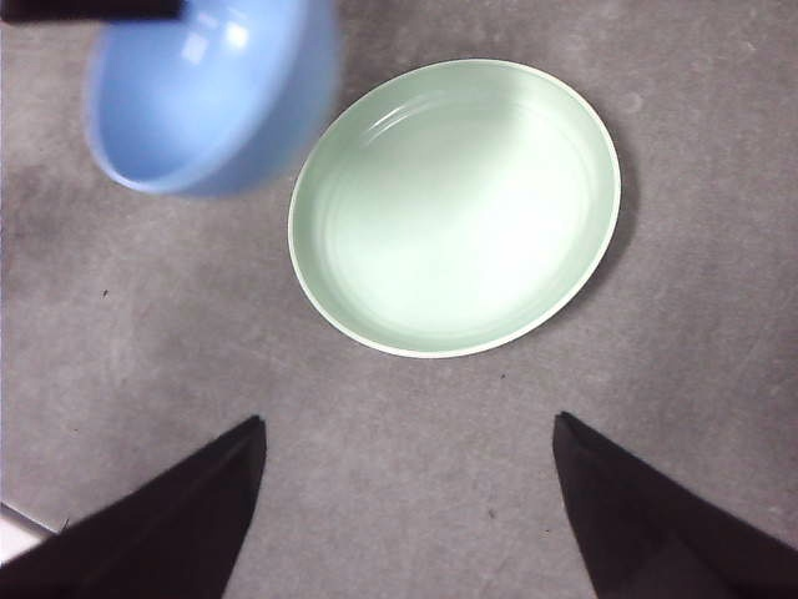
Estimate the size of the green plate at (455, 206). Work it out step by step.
Physical span ≈ 19.7 cm
Edges: (301, 285), (608, 132)
Span in pixels = √((608 − 301)² + (285 − 132)²) = 343 px
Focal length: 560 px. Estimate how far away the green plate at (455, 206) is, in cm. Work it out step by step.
Depth = focal length × physical span / span in pixels = 560 × 19.7 / 343 = 32.2 cm
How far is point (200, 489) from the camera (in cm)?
9.1
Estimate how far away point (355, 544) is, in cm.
30.0
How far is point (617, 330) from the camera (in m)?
0.302
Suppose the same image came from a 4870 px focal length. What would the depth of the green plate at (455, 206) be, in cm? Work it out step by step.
Depth = focal length × physical span / span in pixels = 4870 × 19.7 / 343 = 279.7 cm
